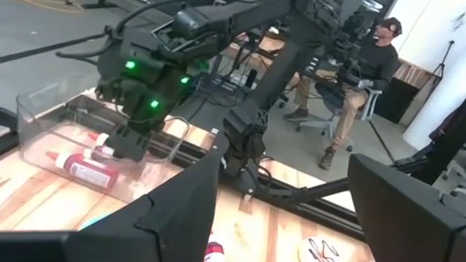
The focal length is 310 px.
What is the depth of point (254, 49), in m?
1.853
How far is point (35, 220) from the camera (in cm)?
42.7
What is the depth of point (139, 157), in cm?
44.0
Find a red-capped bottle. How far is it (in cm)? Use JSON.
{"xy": [97, 173], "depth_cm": 50.3}
